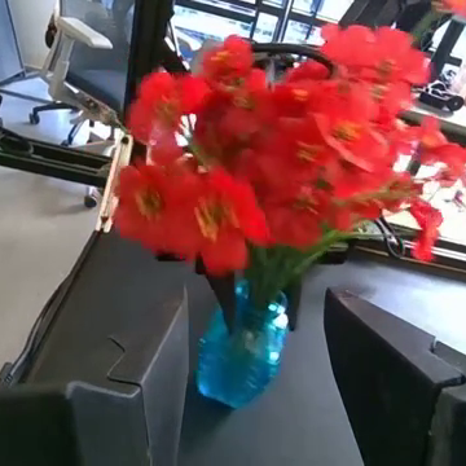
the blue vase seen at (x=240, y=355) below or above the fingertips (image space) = below
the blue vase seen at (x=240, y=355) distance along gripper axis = 18.2 cm
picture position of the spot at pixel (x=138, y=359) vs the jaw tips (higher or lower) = lower
